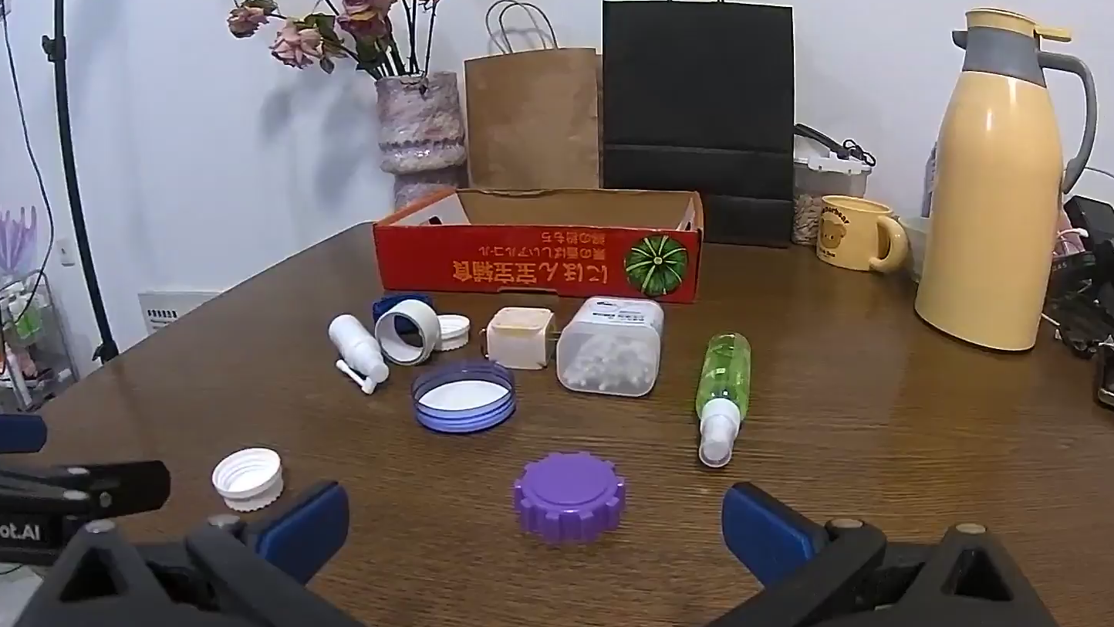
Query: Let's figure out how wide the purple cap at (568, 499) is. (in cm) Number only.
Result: 5.3
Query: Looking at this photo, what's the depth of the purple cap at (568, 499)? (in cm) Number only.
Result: 25.8
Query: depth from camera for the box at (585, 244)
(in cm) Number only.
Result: 52.4
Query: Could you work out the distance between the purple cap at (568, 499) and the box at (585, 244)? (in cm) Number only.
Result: 31.5
